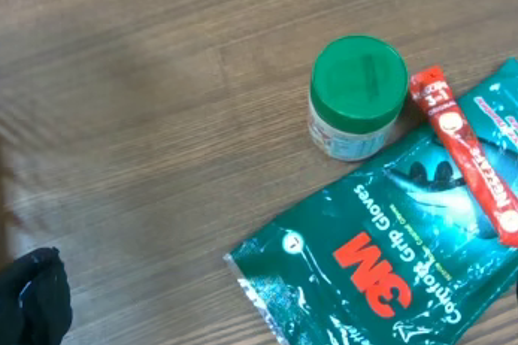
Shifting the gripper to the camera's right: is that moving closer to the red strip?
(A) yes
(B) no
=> (A) yes
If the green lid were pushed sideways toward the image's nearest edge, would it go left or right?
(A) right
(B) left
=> (A) right
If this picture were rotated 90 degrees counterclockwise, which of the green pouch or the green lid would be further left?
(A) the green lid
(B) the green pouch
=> (A) the green lid
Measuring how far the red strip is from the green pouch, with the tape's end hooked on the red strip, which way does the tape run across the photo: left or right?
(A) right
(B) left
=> (B) left
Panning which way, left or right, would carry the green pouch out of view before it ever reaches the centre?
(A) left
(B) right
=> (A) left
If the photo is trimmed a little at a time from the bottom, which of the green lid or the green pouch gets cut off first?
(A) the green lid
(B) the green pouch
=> (B) the green pouch
